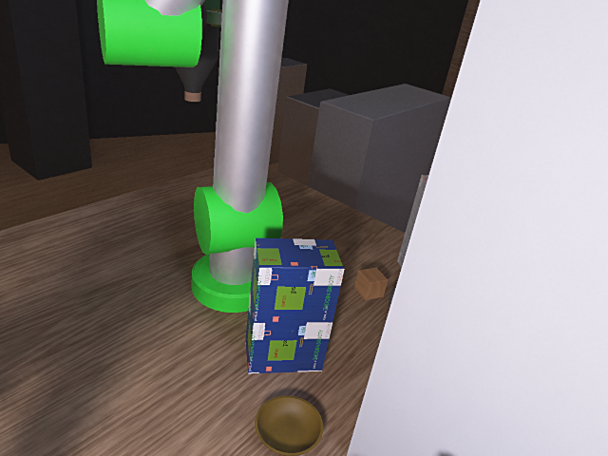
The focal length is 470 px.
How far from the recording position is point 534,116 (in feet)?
0.953

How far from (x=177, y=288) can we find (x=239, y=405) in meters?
0.244

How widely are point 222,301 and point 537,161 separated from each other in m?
0.508

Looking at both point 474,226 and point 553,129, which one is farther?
point 474,226

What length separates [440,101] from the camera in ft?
6.443

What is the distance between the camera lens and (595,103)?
0.264 m

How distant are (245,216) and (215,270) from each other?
114 millimetres

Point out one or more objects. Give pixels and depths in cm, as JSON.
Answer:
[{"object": "bowl", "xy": [289, 426], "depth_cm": 55.5}, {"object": "cube", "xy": [370, 283], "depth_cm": 77.0}, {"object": "box", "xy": [292, 304], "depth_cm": 56.9}]

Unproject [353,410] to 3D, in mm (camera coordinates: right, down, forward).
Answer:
(63, 229, 591)

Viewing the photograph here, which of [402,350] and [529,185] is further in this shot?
[402,350]

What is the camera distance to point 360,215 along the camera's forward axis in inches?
41.23

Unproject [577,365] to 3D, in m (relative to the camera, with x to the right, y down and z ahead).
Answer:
(0.179, 0.090, 0.308)

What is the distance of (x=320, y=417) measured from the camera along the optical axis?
0.552 m

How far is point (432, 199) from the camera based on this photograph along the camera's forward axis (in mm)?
362

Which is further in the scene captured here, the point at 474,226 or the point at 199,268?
the point at 199,268

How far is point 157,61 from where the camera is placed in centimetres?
56.8

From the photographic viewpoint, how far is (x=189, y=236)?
88.2 centimetres

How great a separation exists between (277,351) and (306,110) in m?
2.109
